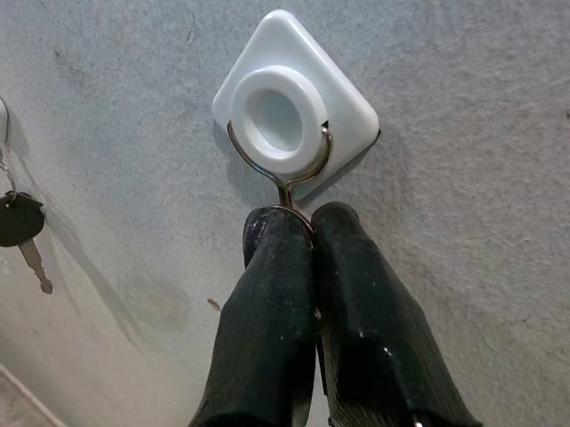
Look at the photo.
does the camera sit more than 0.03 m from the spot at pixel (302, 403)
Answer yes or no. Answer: Yes.
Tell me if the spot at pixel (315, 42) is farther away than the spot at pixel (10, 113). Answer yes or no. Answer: No.
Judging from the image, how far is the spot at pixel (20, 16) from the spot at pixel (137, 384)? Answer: 0.302 m.
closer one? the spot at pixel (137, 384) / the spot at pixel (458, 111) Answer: The spot at pixel (458, 111).
